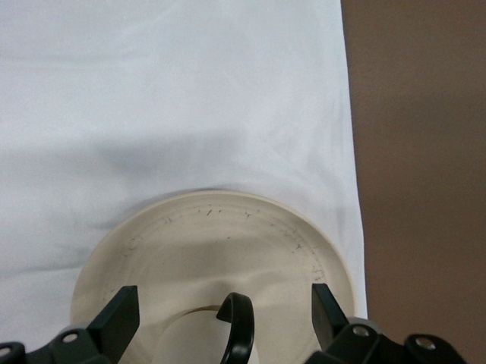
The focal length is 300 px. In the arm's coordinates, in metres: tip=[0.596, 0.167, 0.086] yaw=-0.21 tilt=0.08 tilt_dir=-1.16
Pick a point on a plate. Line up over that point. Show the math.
Plate: at (194, 248)
Spot straight below the gripper: (226, 237)
Offset right in the image ~ -0.028 m
Offset up in the image ~ -0.009 m
Image right, in the arm's axes = (cos(yaw), sin(yaw)) = (cos(-0.21), sin(-0.21)) = (0.978, -0.208)
Image up, in the arm's axes = (-sin(yaw), cos(yaw)) = (0.208, 0.978)
Move = offset right * image right + offset up * image up = -0.028 * (0.978, -0.208) + (-0.009) * (0.208, 0.978) = (-0.029, -0.003) m
New position = tip + move = (0.596, 0.167) + (-0.029, -0.003) = (0.567, 0.164) m
Distance to move = sqrt((-0.029)**2 + (-0.003)**2) = 0.029 m
Lined up to begin with (within 0.02 m)? 0.029 >= 0.02, so no
